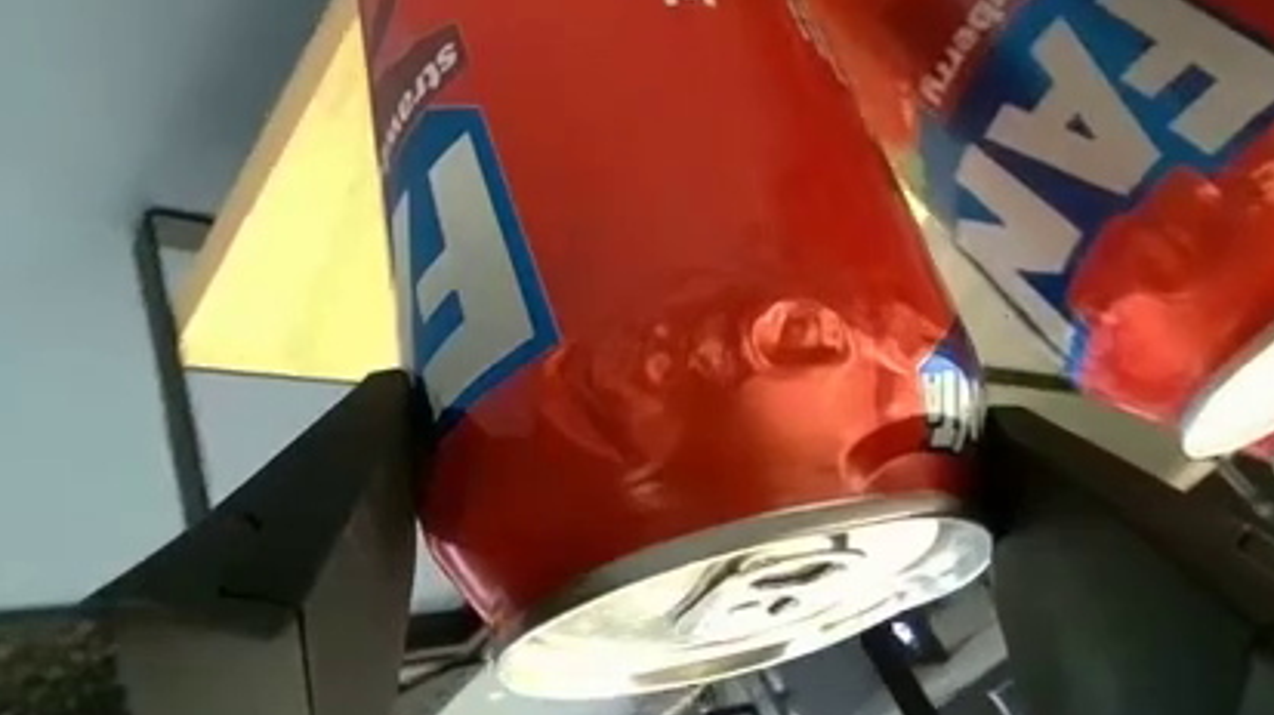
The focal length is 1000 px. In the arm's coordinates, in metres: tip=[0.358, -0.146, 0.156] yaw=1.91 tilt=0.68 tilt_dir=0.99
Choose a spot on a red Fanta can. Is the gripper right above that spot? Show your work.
Red Fanta can: pixel (661, 229)
Where the gripper would land: (713, 450)
Error right in the picture ≈ -0.001 m
Error up in the picture ≈ 0.025 m
Picture right, in the arm's axes = (cos(yaw), sin(yaw)) = (cos(1.91), sin(1.91)) = (-0.333, 0.943)
Picture up, in the arm's axes = (-sin(yaw), cos(yaw)) = (-0.943, -0.333)
Move = error right × picture right + error up × picture up = -0.001 × (-0.333, 0.943) + 0.025 × (-0.943, -0.333) = (-0.023, -0.009) m
New position = tip + move = (0.358, -0.146) + (-0.023, -0.009) = (0.335, -0.155) m
Distance to move = √((-0.023)² + (-0.009)²) = 0.025 m
Lined up (within 0.02 m)? 0.025 ≥ 0.02, so no
